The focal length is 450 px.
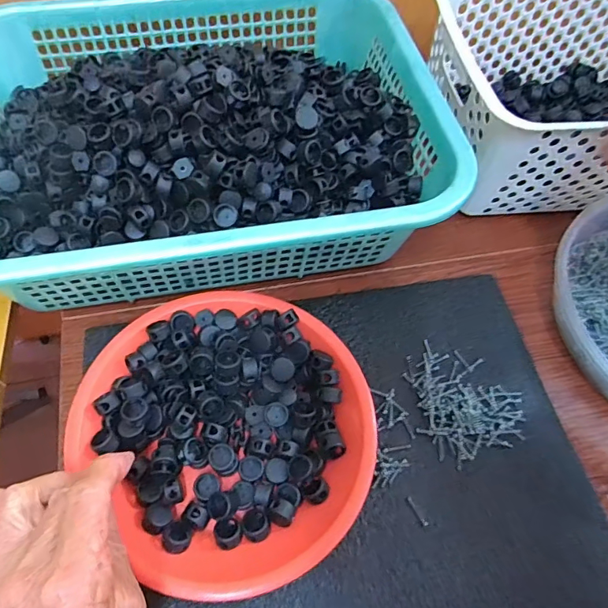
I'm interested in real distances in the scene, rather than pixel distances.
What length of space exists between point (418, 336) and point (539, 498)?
136 millimetres

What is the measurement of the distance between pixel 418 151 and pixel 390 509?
27.2 centimetres

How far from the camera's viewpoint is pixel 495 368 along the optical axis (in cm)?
35.3

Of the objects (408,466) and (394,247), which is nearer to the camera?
(408,466)

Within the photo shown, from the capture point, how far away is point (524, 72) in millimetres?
513

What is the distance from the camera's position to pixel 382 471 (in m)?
0.305

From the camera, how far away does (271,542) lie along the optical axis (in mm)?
270

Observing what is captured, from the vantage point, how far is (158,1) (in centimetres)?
41.9

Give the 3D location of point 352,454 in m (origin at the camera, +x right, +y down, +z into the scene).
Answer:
(0.031, 0.100, 0.296)

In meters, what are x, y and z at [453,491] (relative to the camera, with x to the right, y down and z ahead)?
(0.099, 0.127, 0.305)

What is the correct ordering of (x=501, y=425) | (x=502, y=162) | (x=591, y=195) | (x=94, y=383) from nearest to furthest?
(x=94, y=383) → (x=501, y=425) → (x=502, y=162) → (x=591, y=195)

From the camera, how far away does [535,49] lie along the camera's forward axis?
0.497 m

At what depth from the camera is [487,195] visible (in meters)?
0.413

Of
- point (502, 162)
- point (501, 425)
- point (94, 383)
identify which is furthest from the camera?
point (502, 162)

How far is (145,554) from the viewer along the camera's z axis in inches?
9.94

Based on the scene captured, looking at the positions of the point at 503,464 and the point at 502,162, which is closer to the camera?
the point at 503,464

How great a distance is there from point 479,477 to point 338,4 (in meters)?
0.431

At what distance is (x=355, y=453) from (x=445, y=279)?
7.13 inches

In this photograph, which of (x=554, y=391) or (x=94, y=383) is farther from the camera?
(x=554, y=391)

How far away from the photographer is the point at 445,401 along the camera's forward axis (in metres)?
0.331

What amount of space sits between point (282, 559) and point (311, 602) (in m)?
0.032

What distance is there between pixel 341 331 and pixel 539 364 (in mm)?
156

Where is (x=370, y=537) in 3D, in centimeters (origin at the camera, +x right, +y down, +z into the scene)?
(4.2, 15.1, 28.7)
